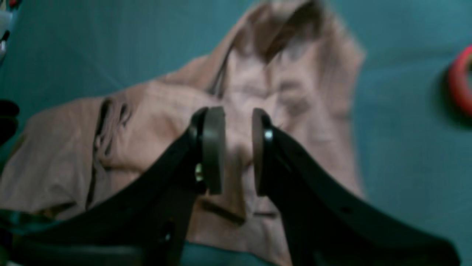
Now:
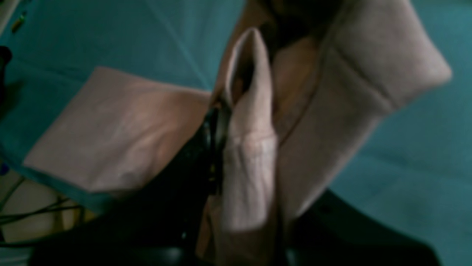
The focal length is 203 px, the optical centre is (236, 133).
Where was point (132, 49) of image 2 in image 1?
[73, 88]
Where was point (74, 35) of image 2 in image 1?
[29, 95]
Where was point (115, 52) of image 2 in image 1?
[61, 96]
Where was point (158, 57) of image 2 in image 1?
[92, 87]
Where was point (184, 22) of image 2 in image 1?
[105, 52]
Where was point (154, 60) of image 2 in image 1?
[90, 89]
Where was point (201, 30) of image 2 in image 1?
[118, 53]
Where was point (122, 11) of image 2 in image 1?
[61, 62]
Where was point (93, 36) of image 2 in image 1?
[43, 90]
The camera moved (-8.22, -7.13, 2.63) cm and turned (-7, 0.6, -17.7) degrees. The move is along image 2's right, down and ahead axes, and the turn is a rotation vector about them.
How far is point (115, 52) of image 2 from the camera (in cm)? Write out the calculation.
In image 1: (61, 96)
Lens distortion: small
Without the rotation = (61, 96) rotated by (7, -0.6, 17.7) degrees = (73, 14)
Disparity in x = 73 − 115 = -42 px
Pixels from centre = 73 − 236 = -163 px
Depth = (focal length × move right − pixels from centre × move ahead) ÷ disparity = (203 × (-8.22) − (-163) × 2.63) ÷ (-42) = (-1668.66 − (-428.69)) ÷ (-42) = -1239.97 ÷ (-42) = 29.5 cm
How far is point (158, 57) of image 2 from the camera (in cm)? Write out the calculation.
In image 1: (92, 87)
Lens distortion: small
Without the rotation = (92, 87) rotated by (7, -0.6, 17.7) degrees = (107, 15)
Disparity in x = 107 − 158 = -51 px
Pixels from centre = 107 − 236 = -129 px
Depth = (focal length × move right − pixels from centre × move ahead) ÷ disparity = (203 × (-8.22) − (-129) × 2.63) ÷ (-51) = (-1668.66 − (-339.27)) ÷ (-51) = -1329.39 ÷ (-51) = 26.1 cm
